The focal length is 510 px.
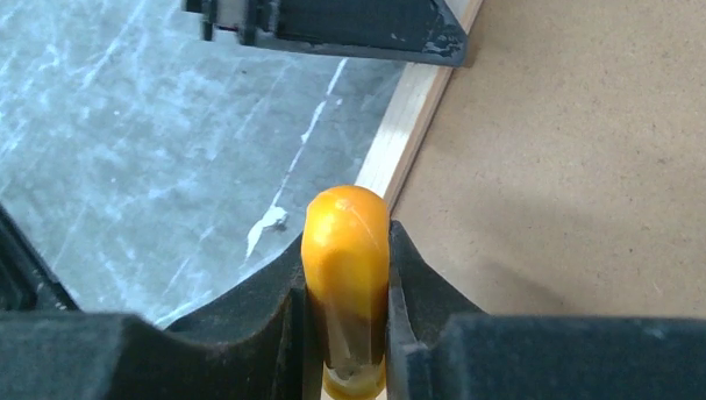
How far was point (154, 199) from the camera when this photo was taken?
303 millimetres

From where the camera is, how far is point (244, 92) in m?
0.272

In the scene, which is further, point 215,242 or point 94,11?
point 94,11

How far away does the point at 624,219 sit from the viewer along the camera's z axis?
0.163 meters

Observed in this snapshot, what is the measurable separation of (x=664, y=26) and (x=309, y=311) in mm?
155

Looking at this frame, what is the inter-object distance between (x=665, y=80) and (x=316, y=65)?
0.153 metres

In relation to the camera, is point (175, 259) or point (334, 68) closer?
point (334, 68)

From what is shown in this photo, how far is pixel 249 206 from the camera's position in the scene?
263 mm

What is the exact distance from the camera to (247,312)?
8.1 cm

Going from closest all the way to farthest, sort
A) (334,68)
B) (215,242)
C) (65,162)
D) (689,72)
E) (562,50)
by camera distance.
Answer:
1. (689,72)
2. (562,50)
3. (334,68)
4. (215,242)
5. (65,162)

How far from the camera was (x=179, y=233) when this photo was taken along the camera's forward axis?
28.9cm

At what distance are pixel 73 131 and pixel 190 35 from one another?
122 millimetres

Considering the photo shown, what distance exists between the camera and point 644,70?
6.37 inches

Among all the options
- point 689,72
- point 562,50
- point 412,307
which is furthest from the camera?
point 562,50

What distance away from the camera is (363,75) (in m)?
0.233

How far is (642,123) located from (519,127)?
0.041 metres

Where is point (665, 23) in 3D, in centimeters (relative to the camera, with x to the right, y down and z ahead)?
(10.5, -5.9, 15.9)

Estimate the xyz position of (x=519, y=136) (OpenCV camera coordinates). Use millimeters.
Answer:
(62, -24, 183)

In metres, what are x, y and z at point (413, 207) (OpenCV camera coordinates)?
(0.025, 0.003, 0.205)

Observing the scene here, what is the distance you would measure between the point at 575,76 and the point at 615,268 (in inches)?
2.67

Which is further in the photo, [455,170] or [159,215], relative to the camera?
[159,215]

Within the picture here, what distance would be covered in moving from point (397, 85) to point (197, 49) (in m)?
0.146

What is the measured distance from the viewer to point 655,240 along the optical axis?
0.158 metres
